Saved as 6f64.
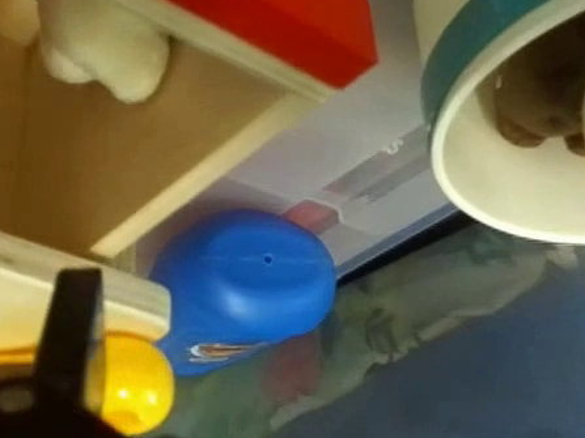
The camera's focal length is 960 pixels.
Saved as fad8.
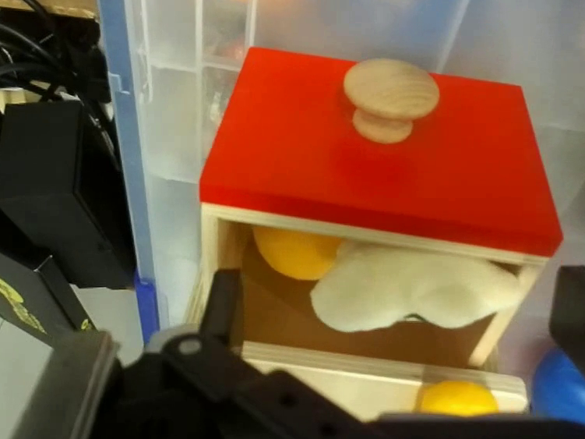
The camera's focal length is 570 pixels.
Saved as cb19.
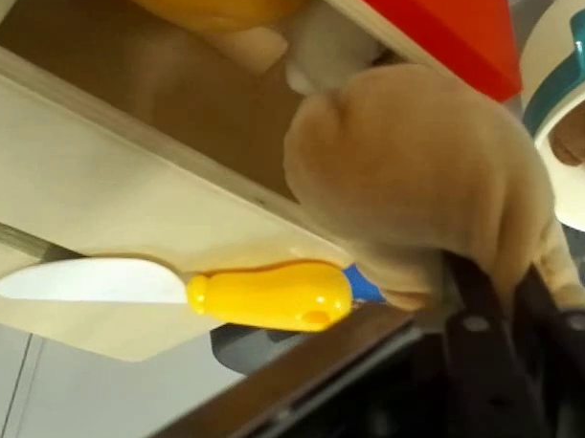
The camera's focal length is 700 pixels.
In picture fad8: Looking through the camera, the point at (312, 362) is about 0.226 m away.
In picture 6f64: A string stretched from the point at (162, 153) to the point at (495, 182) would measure 0.128 m.
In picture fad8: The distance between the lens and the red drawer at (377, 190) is 0.187 m.
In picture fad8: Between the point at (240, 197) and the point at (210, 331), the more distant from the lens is the point at (240, 197).
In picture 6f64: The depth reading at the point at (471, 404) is 0.482 m.
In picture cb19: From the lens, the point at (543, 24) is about 0.271 m away.
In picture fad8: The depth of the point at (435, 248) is 0.184 m.
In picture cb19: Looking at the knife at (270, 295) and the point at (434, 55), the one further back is the knife at (270, 295).
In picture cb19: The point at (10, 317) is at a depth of 0.302 m.
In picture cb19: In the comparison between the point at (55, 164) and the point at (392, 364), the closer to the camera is the point at (392, 364).
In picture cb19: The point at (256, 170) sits 0.263 m from the camera.
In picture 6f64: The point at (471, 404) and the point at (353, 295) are 0.091 m apart.
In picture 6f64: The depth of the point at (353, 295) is 0.539 m.
